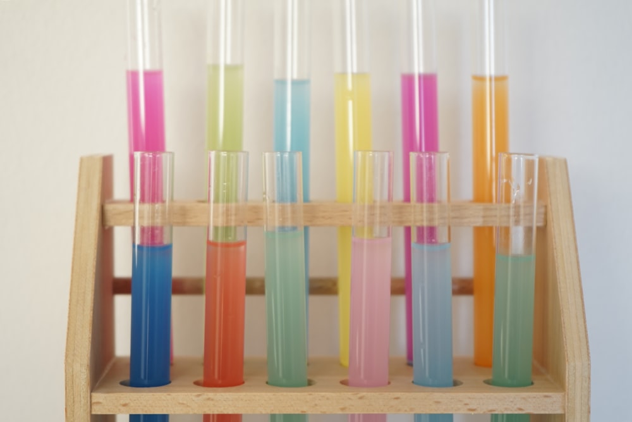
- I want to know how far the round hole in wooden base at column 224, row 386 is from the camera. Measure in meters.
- approx. 0.475 meters
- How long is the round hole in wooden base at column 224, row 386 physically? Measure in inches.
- approx. 0.8 inches
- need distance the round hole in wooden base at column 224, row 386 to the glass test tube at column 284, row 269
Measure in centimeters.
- approx. 5.5 centimeters
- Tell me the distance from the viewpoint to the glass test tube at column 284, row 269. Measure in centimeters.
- approx. 47.4 centimeters
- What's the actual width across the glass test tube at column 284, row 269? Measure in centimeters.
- approx. 1.6 centimeters
